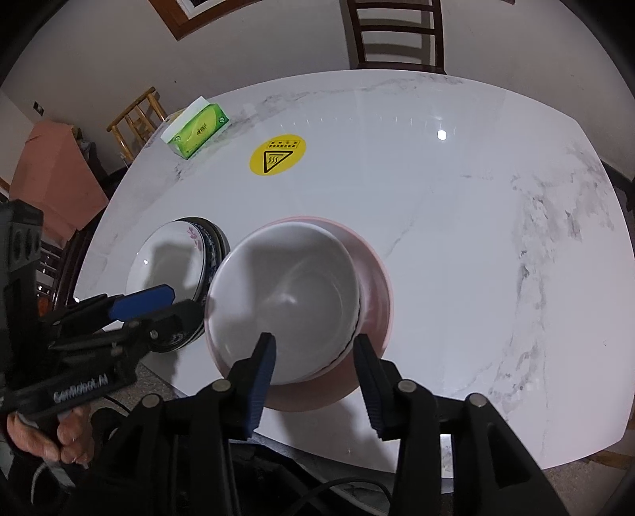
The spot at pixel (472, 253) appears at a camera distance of 228 millimeters.
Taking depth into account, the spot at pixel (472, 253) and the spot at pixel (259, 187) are 301 millimeters apart.
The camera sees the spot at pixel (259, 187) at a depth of 343 millimeters.
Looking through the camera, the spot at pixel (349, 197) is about 294 millimeters away.
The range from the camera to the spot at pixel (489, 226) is 231 millimeters.
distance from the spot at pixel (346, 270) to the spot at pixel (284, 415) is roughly 170 millimeters
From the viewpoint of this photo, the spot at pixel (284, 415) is 226 millimeters away.
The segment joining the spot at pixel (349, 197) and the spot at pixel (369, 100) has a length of 247 millimeters.
